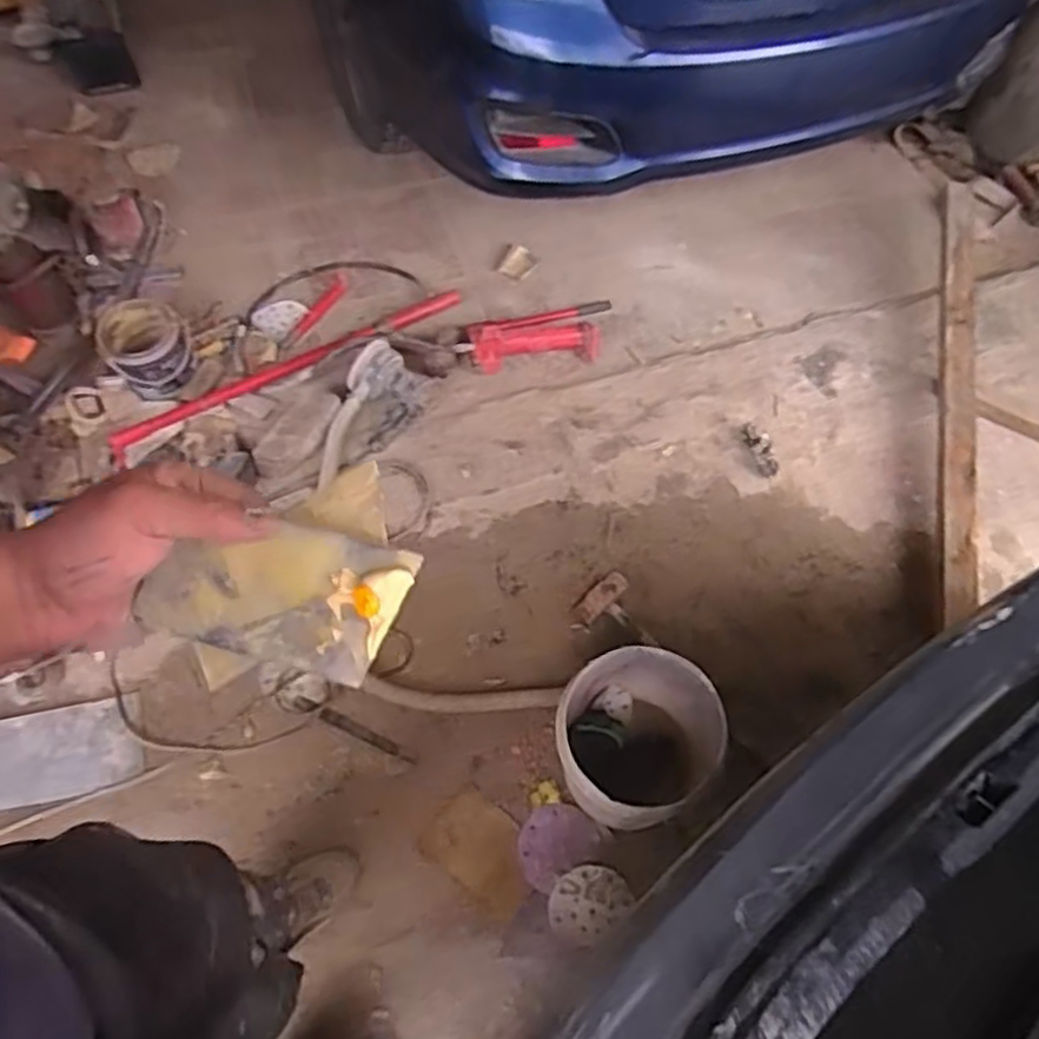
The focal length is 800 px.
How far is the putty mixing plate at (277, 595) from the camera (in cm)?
41.9
